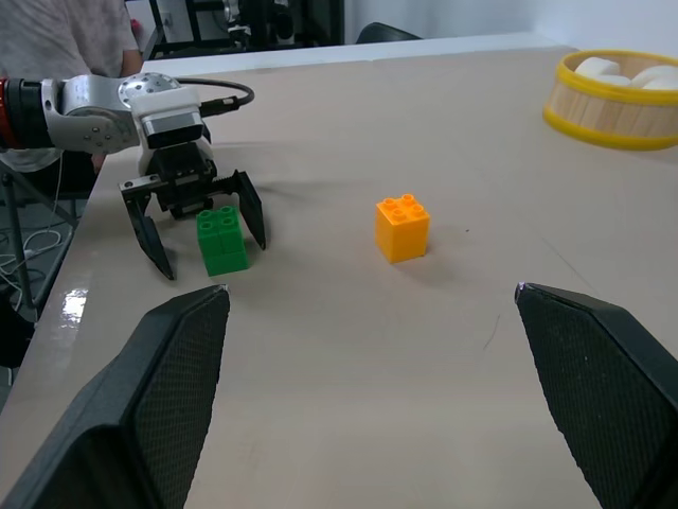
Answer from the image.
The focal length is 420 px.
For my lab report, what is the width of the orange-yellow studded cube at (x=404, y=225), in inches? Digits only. 1.6
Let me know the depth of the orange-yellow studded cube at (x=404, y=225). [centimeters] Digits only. 30.9
